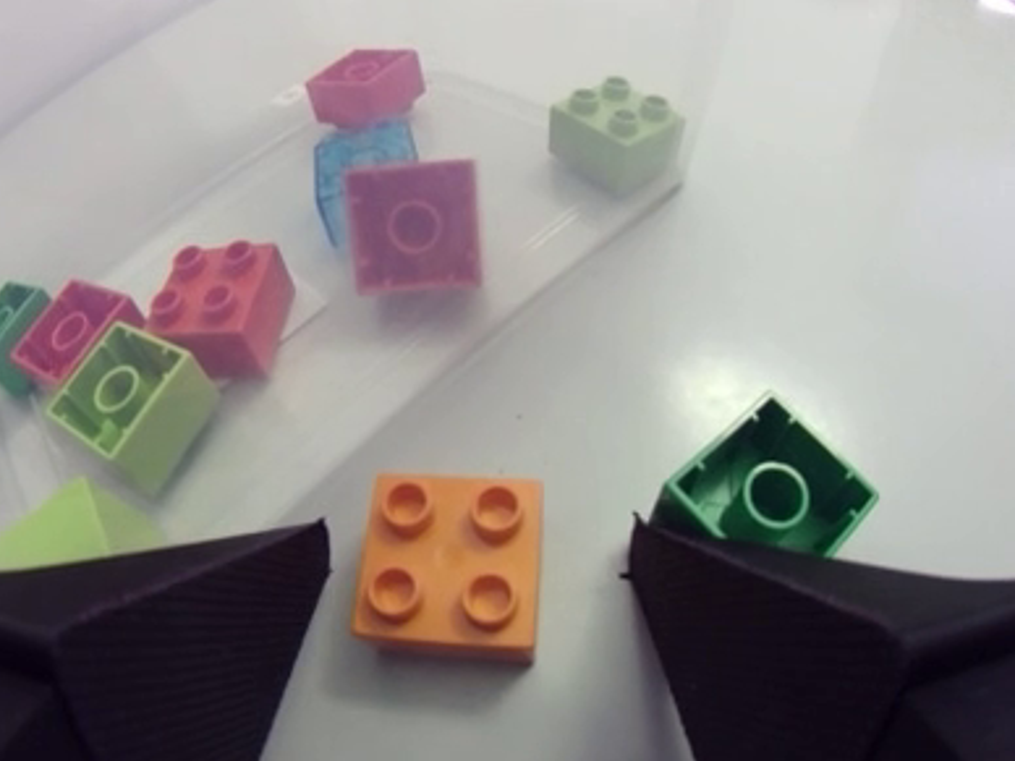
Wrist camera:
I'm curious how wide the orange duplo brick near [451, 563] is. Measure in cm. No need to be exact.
About 3 centimeters
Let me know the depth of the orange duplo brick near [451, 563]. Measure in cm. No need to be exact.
About 10 centimeters
